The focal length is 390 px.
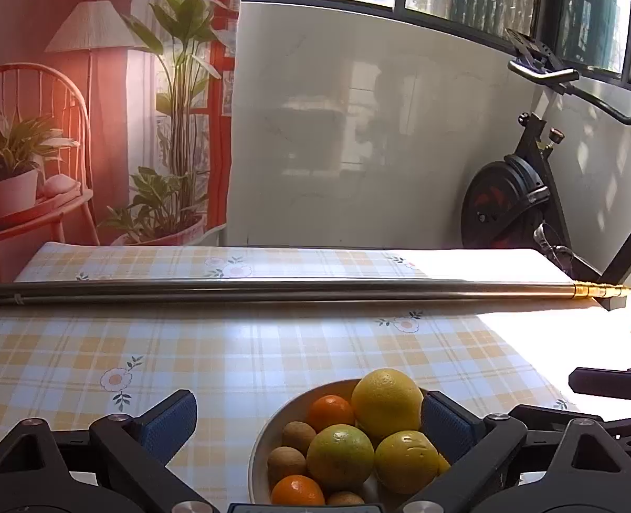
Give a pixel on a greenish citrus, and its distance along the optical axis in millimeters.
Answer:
(339, 457), 231 millimeters

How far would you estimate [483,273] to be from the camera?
0.596m

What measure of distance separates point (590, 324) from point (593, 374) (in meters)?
0.370

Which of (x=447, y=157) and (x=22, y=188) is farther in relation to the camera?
(x=447, y=157)

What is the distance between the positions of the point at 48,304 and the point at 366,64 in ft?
4.399

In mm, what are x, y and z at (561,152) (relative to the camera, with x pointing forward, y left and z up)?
(1323, -984, 449)

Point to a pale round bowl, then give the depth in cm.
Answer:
(262, 447), 25.4 cm

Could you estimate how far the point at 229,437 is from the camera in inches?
11.13

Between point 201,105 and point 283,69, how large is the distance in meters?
0.405

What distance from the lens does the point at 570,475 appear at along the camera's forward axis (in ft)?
0.188

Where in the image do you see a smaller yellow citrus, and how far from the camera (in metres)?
(407, 462), 0.230 metres

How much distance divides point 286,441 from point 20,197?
0.802 metres

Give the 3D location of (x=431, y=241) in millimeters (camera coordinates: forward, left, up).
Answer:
(1761, -534, 75)

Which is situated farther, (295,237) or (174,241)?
(295,237)

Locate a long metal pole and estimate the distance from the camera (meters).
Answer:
(262,289), 0.444 meters

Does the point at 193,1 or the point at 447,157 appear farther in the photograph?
the point at 447,157

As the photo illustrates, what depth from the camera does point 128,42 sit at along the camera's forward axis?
2.545 ft

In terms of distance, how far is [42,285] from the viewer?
0.387 meters

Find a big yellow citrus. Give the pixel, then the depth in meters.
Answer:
(386, 402), 0.275 meters

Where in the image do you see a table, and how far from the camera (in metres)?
(262, 352), 0.378 metres

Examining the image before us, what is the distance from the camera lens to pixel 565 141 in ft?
4.272

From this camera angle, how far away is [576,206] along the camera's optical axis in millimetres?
1261

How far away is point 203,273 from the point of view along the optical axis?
49.6 centimetres
